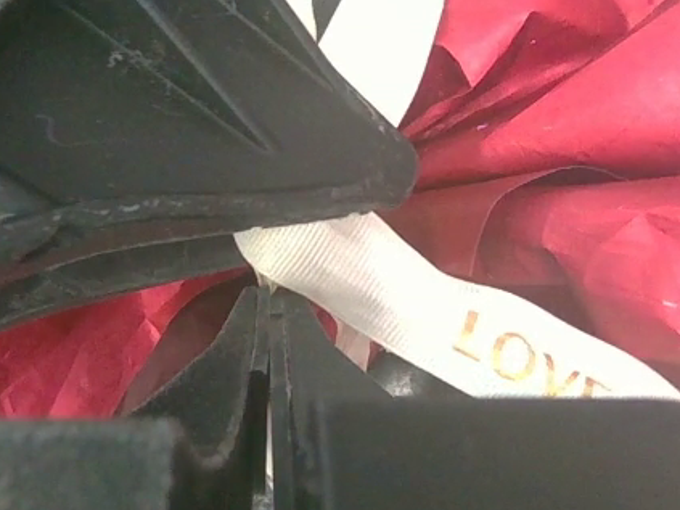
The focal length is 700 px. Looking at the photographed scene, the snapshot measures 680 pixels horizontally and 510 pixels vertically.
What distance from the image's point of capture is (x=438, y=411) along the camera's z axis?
0.04 metres

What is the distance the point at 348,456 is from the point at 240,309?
93 millimetres

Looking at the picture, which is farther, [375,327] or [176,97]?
[375,327]

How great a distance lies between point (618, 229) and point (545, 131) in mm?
34

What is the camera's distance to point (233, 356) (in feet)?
0.33

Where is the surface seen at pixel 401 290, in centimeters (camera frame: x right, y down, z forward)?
(1.1, 0.7, 13.6)

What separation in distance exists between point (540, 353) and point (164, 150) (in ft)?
0.27

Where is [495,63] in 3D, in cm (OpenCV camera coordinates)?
(3.9, -4.8, 17.7)

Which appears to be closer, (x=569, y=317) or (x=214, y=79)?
(x=214, y=79)

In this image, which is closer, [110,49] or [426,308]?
[110,49]

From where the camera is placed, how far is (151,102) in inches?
4.18

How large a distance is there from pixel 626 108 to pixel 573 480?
0.14m

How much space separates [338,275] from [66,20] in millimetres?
66

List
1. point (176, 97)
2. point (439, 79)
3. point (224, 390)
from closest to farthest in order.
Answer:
point (224, 390) → point (176, 97) → point (439, 79)

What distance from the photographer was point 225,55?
11.7 cm

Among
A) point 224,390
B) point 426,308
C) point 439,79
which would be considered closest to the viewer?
point 224,390

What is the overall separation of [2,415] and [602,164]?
18.7cm

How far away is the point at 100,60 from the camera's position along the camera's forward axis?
10.2 cm

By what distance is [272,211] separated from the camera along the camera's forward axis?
116 millimetres

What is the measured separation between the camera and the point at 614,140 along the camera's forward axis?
16.0 cm

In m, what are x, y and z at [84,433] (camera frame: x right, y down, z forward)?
(-0.012, 0.008, 0.033)

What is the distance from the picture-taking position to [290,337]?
0.11 metres

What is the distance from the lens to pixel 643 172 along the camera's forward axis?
0.529 feet
